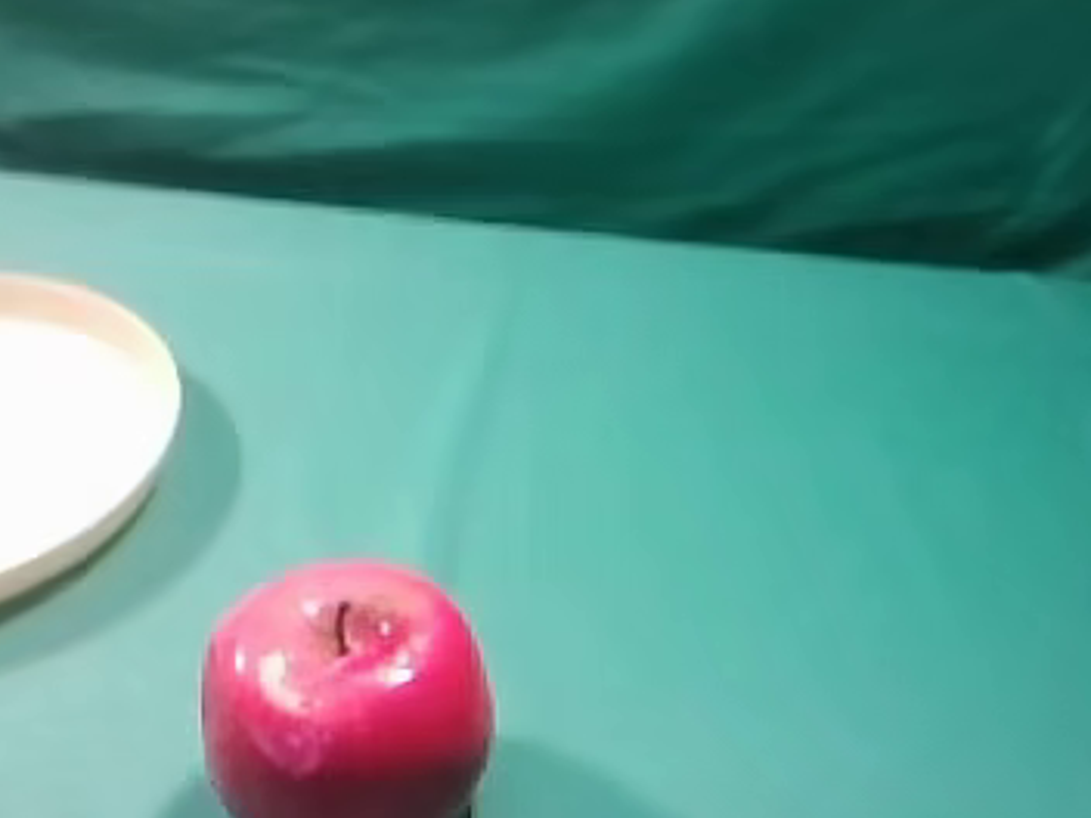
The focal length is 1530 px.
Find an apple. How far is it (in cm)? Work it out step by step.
Location: (348, 711)
Edges: (203, 715), (491, 715)
Span in the image = 491 - 203 = 288 px
Physical span ≈ 7.2 cm
Distance from the camera = focal length × physical span / span in the image = 1530 × 7.2 / 288 = 38.2 cm
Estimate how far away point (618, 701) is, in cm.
46.9
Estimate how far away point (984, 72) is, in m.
0.639
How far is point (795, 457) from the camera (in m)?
0.559
